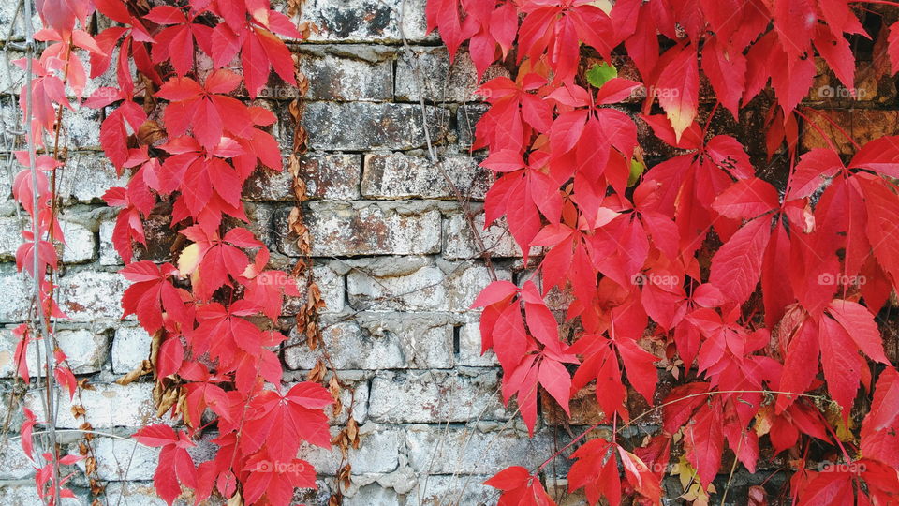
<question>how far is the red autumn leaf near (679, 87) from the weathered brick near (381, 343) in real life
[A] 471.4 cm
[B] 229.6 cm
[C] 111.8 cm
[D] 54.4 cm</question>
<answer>[D]</answer>
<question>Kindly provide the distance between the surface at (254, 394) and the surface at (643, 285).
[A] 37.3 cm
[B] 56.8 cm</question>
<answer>[B]</answer>
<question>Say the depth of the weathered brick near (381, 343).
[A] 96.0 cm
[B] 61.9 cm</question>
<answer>[A]</answer>
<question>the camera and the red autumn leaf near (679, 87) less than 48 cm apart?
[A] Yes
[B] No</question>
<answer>[B]</answer>
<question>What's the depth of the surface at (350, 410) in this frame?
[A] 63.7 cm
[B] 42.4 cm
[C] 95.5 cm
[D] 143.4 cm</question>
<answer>[C]</answer>
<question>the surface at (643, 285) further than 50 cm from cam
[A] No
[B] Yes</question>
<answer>[B]</answer>
